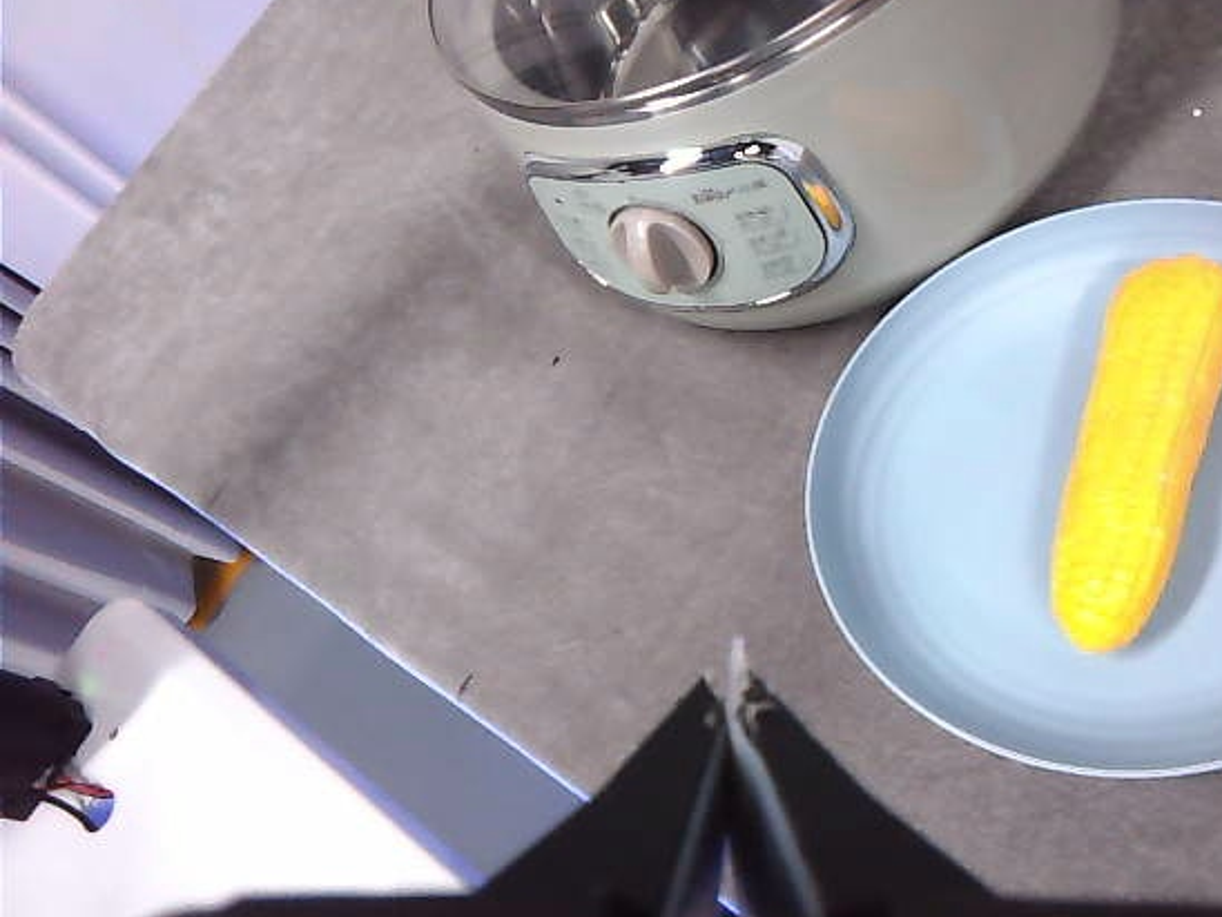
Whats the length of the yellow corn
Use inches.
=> 5.2in.
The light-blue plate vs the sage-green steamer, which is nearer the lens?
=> The sage-green steamer.
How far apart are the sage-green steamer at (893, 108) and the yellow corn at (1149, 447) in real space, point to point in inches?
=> 5.2in.
